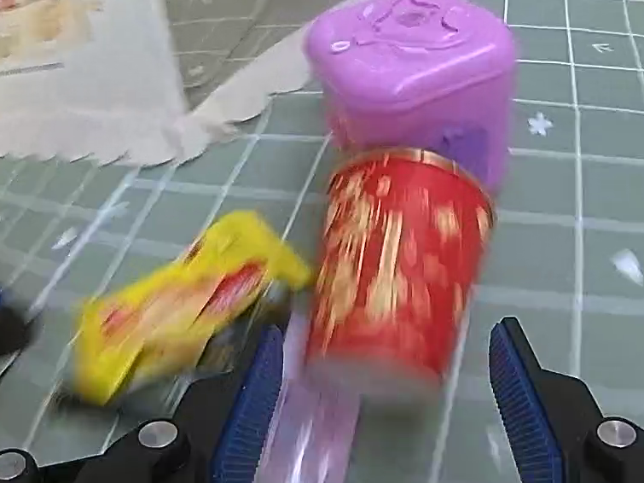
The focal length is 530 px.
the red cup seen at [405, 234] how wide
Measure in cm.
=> 5.7 centimeters
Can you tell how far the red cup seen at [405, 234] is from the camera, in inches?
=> 7.4 inches
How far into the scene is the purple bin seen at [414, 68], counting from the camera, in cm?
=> 20.2 centimeters
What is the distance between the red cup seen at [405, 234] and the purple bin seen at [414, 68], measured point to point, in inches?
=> 2.6 inches
